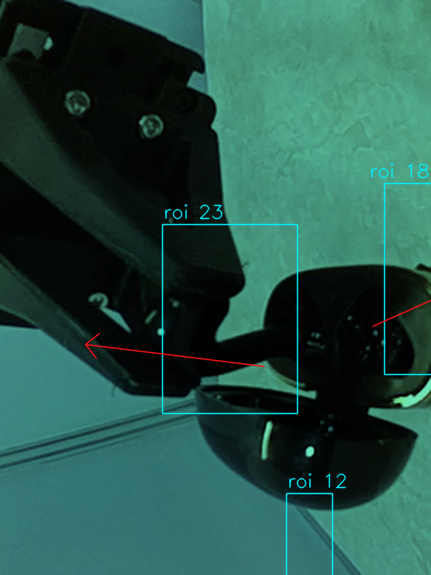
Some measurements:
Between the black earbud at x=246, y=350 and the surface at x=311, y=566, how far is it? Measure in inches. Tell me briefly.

Estimated: 26.7 inches.

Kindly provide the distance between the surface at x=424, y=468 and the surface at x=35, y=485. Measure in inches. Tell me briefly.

I get 25.2 inches.

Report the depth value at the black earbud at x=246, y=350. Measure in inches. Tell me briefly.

About 3.9 inches from the camera.

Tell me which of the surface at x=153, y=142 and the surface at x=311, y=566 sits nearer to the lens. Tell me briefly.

The surface at x=153, y=142, I think.

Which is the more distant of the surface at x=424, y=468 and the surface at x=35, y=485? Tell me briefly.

the surface at x=35, y=485

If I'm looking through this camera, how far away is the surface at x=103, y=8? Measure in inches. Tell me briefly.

The surface at x=103, y=8 sits about 27.8 inches away.

